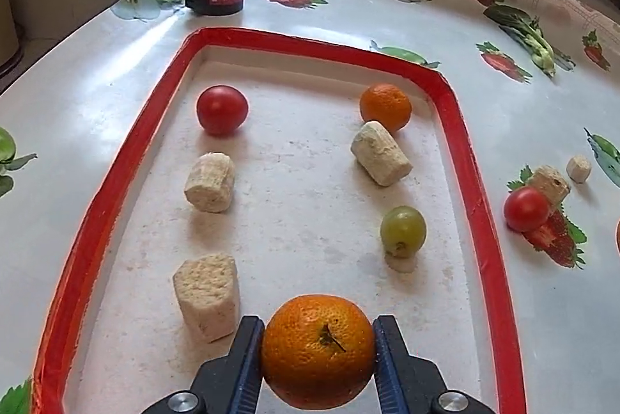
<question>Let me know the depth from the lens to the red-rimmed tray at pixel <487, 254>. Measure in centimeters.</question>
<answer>Close to 20.6cm.</answer>
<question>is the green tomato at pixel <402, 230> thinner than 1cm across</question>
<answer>No</answer>
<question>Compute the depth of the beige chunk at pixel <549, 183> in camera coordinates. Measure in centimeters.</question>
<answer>It's about 24.9cm away.</answer>
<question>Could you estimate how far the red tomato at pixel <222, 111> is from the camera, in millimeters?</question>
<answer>It's 230mm away.</answer>
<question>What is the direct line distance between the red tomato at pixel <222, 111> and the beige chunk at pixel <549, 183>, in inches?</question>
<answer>Straight line: 9.1in.</answer>
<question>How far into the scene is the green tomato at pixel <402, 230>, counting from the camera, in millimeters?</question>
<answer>Looks like 203mm.</answer>
